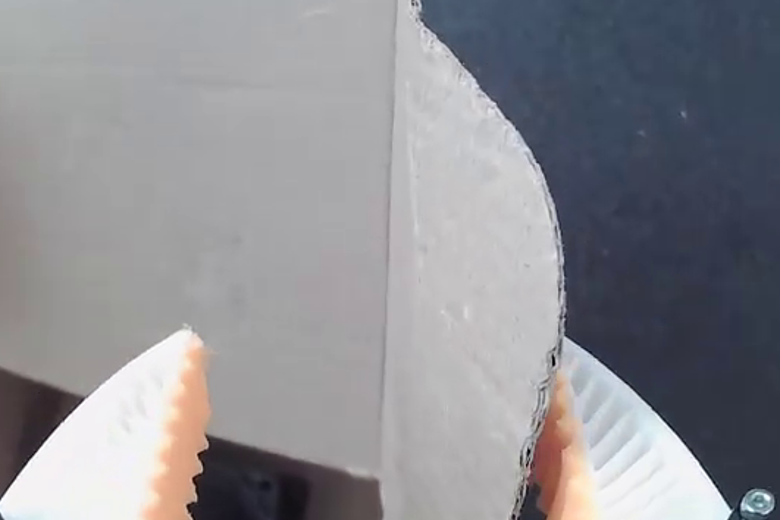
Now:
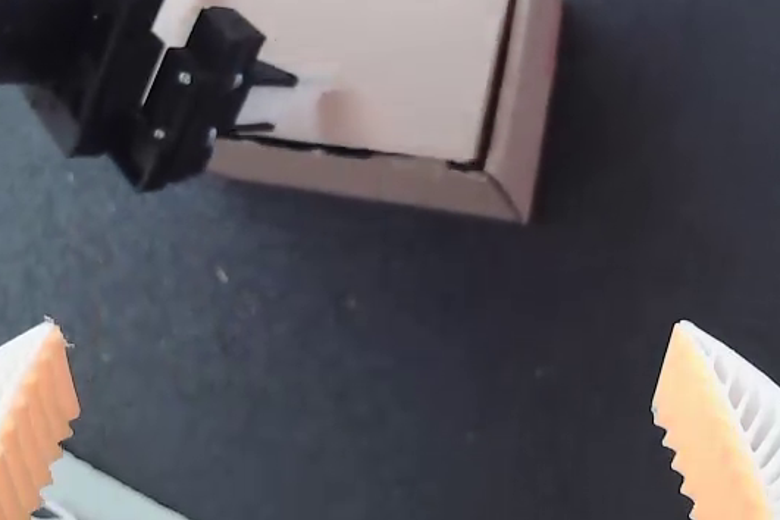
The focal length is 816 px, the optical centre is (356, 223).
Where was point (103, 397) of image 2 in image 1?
out of view
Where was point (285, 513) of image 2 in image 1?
out of view
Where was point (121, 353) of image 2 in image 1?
out of view
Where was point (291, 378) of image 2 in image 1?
out of view
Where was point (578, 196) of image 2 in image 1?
out of view
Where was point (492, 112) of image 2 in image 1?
out of view
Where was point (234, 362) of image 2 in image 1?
out of view
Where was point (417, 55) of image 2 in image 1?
out of view
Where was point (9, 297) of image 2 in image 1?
out of view
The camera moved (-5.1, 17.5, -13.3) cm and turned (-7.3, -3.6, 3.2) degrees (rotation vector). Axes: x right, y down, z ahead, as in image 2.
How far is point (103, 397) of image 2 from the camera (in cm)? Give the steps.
In image 1: out of view, so can't triangulate
Depth by eye ≈ 43.9 cm
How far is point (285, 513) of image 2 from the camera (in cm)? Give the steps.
In image 1: out of view, so can't triangulate
Depth by eye ≈ 38.8 cm
